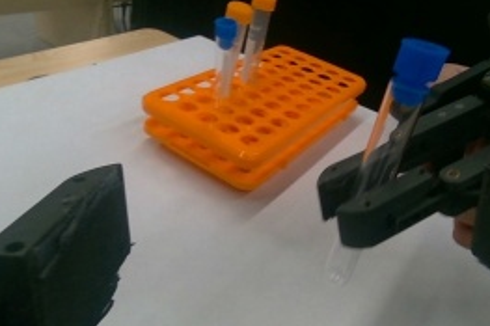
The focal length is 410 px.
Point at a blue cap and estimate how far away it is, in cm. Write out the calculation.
Location: (421, 54)
Opposite edges: (406, 105), (427, 42)
Size in the image = sqrt((427 - 406)^2 + (105 - 42)^2) = 66 px
Physical size: about 2.2 cm
Distance from the camera = focal length * physical size / size in the image = 410 * 2.2 / 66 = 13.7 cm
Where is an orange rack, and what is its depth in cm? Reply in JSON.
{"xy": [241, 135], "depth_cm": 32.5}
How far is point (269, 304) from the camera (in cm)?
25.9
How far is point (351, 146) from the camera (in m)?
0.438
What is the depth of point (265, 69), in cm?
44.1
